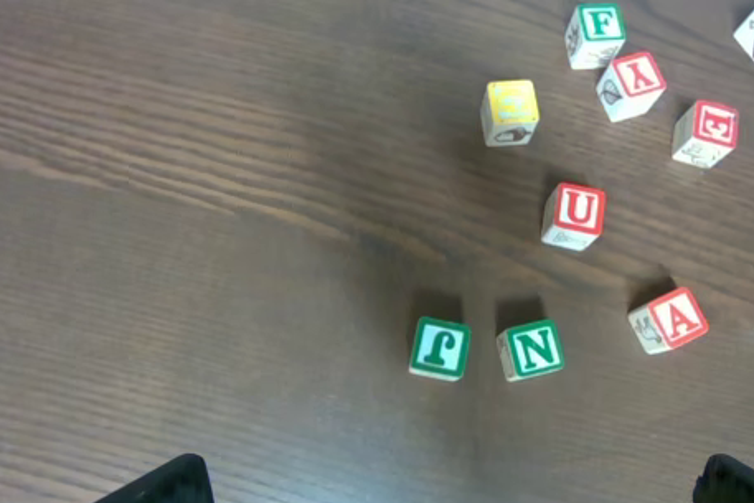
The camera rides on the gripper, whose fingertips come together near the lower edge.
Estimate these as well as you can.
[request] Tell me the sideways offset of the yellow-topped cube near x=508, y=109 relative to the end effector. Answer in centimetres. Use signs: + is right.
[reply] +3.9
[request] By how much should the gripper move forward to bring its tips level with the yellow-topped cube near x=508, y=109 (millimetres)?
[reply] 293
